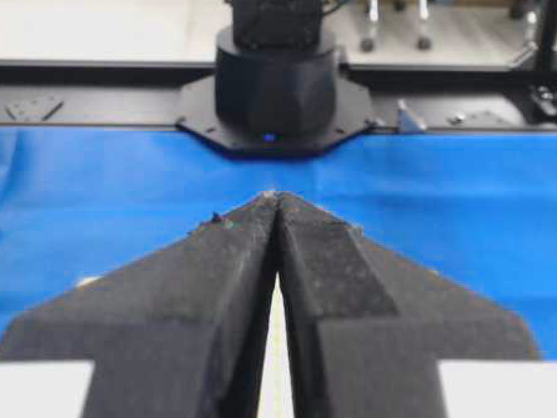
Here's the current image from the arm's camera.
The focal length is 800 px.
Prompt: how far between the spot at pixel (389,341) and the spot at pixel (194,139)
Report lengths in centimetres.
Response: 71.4 cm.

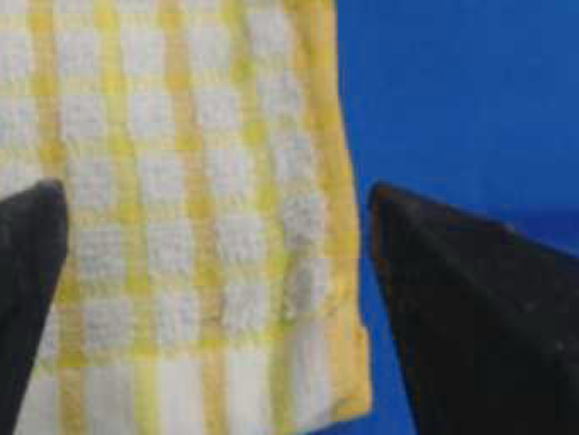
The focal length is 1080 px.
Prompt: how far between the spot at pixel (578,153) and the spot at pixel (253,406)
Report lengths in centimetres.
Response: 8.9 cm.

